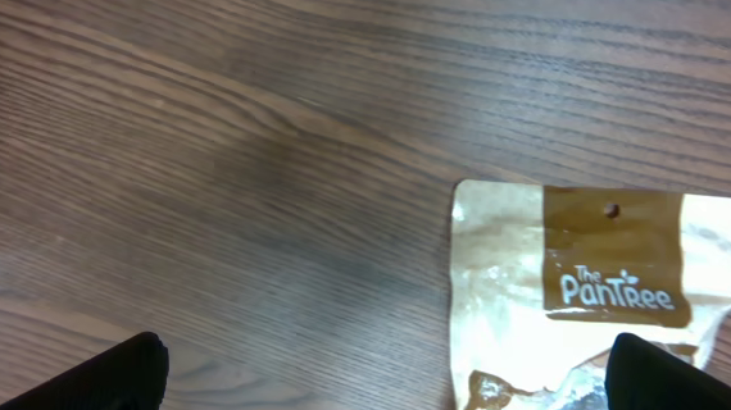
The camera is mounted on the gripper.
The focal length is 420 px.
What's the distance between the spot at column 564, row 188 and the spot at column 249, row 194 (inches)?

6.4in

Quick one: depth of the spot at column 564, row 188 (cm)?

20.6cm

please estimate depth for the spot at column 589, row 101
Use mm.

195mm

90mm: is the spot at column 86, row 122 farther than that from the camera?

yes

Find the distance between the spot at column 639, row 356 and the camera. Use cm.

8.2cm

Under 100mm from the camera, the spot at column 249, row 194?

no

